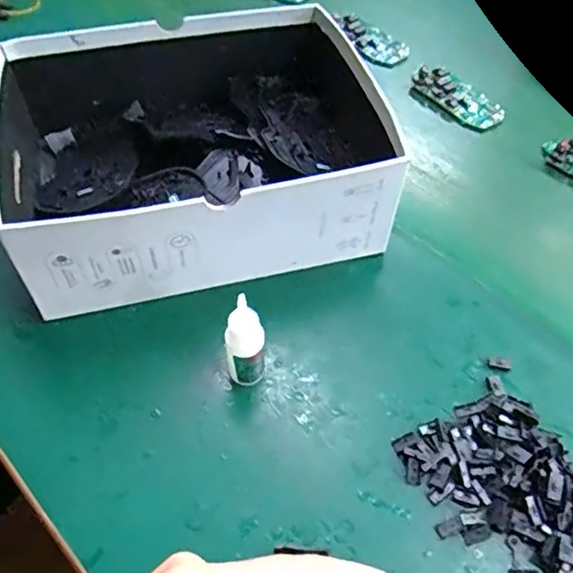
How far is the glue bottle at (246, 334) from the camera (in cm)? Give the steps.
Edge pixels: (243, 292), (243, 386)
True size ≈ 5.3 cm
Size in the image = 386 - 292 = 94 px
Focal length ≈ 570 px
Distance = focal length · true size / size in the image = 570 · 5.3 / 94 = 32.1 cm
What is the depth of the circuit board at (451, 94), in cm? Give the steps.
Edge pixels: (416, 70), (497, 126)
True size ≈ 9.2 cm
Size in the image = √((497 - 416)² + (126 - 70)²) = 98 px
Distance = focal length · true size / size in the image = 570 · 9.2 / 98 = 53.5 cm
